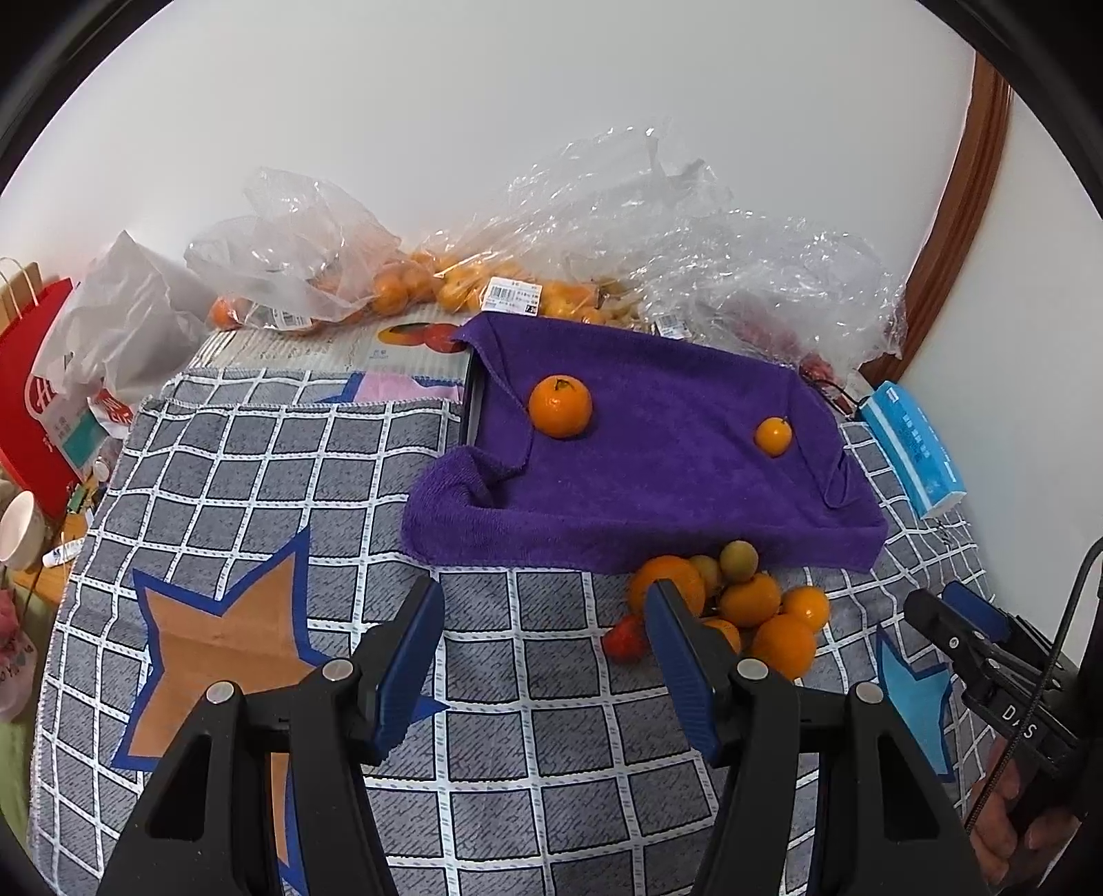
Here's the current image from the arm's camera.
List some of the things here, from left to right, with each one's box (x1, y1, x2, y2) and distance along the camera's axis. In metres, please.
- clear plastic bag: [184, 168, 438, 334], 0.230 m
- orange fruit: [208, 296, 242, 331], 0.303 m
- orange fruit: [371, 265, 409, 316], 0.357 m
- orange fruit: [401, 263, 442, 302], 0.384 m
- purple towel: [402, 313, 887, 573], 0.314 m
- clear plastic bag: [425, 128, 904, 378], 0.361 m
- orange fruit: [528, 375, 592, 439], 0.271 m
- red strawberry: [601, 614, 649, 663], 0.195 m
- orange fruit: [627, 556, 705, 617], 0.202 m
- orange fruit: [718, 572, 781, 628], 0.213 m
- orange fruit: [749, 615, 816, 681], 0.191 m
- orange fruit: [754, 417, 793, 458], 0.313 m
- orange fruit: [782, 586, 831, 632], 0.216 m

